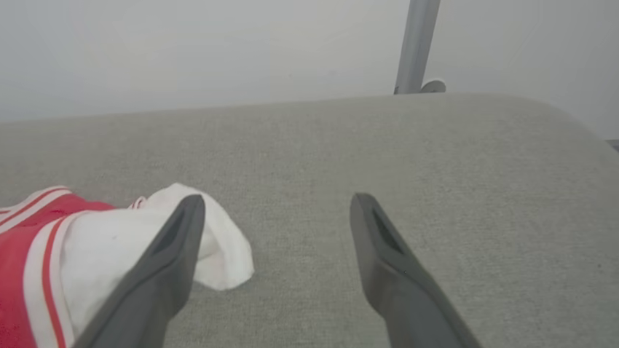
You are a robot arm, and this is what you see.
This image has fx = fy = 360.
<question>Estimate the distance from the camera to the spot at pixel 518,200. Answer in millimetres.</question>
<answer>300 mm</answer>
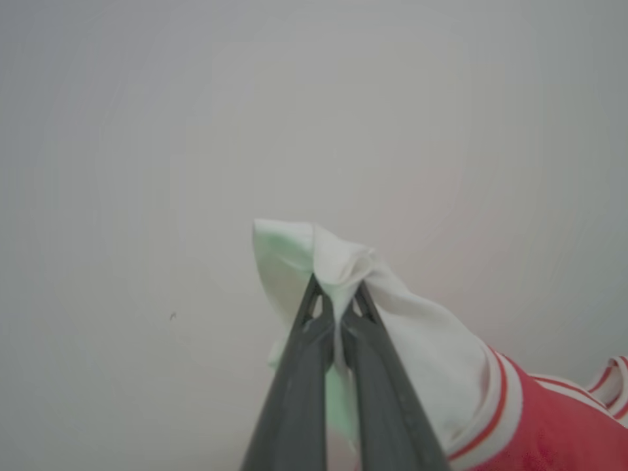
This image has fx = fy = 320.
<question>Estimate the distance from the camera to the pale wall @ 116,131. Answer in millimetres.</question>
<answer>336 mm</answer>
